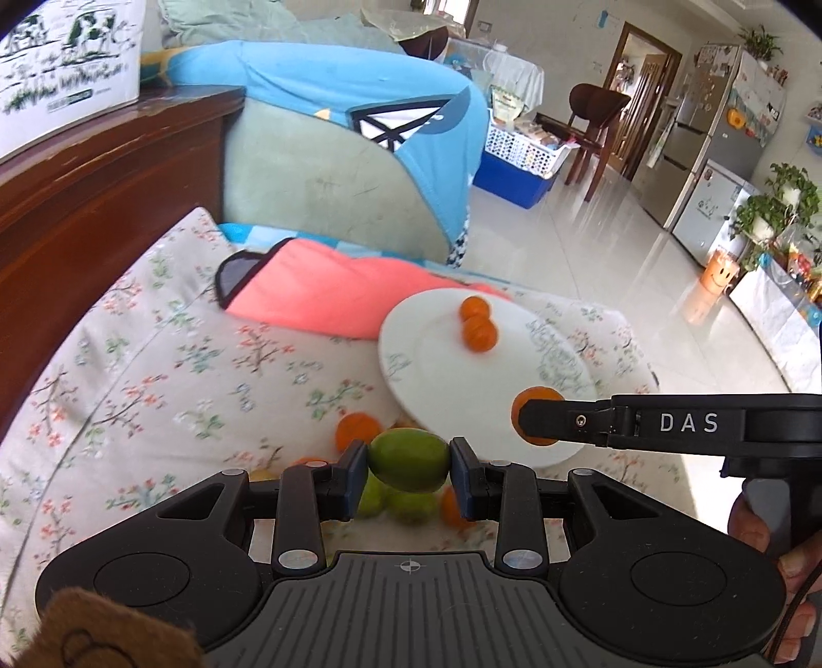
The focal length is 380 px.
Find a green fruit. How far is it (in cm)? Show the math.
Location: (412, 460)
Opposite edges: (409, 428), (409, 492)
Size in the image = 492 - 428 = 64 px
True size ~ 2.5 cm
Distance from the camera = focal length * true size / size in the image = 380 * 2.5 / 64 = 14.8 cm
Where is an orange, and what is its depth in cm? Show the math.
Location: (358, 425)
Opposite edges: (335, 435), (379, 423)
Size in the image = sqrt((379 - 335)**2 + (435 - 423)**2) = 46 px
True size ~ 3.0 cm
Distance from the camera = focal length * true size / size in the image = 380 * 3.0 / 46 = 24.8 cm
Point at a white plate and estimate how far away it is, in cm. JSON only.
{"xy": [455, 390], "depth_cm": 31.0}
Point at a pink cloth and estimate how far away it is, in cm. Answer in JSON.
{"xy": [309, 288], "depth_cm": 33.1}
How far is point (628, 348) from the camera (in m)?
0.435
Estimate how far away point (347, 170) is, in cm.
41.4
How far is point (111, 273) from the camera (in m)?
0.258
